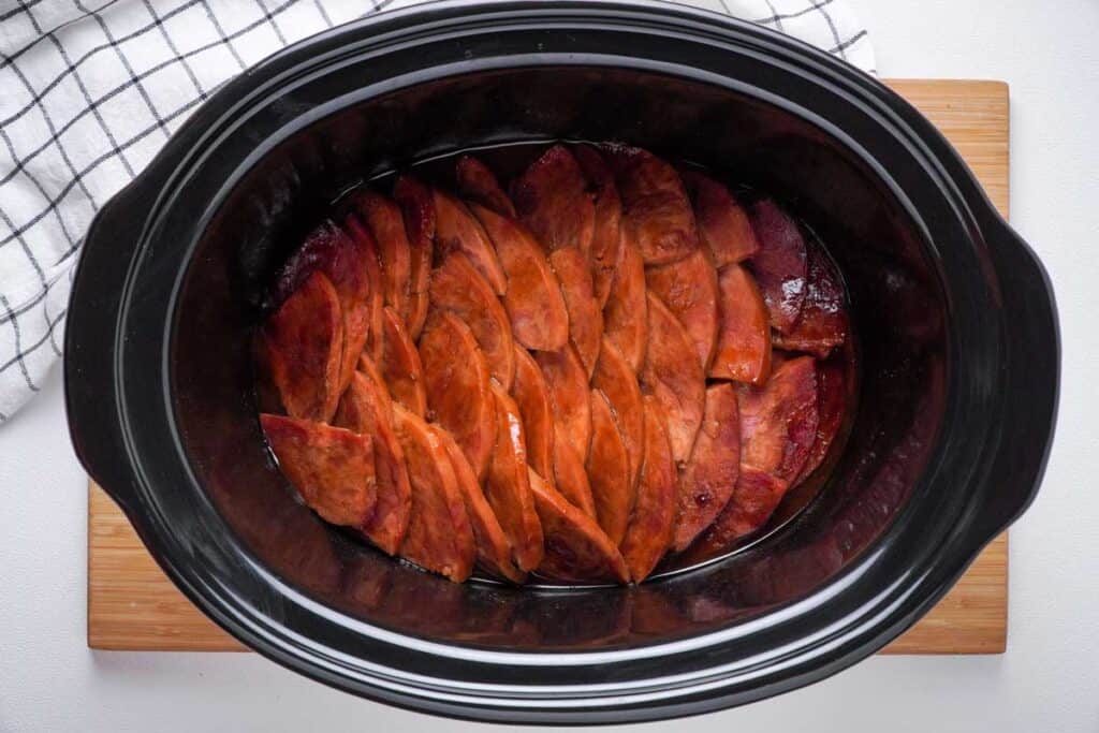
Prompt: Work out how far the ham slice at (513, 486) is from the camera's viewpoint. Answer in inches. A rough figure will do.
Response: Maybe 25 inches.

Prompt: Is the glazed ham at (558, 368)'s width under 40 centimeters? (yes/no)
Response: yes

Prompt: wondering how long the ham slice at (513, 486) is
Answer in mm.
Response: Estimated 77 millimeters.

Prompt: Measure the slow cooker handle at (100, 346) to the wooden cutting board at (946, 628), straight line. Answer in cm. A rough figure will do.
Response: roughly 39 centimeters

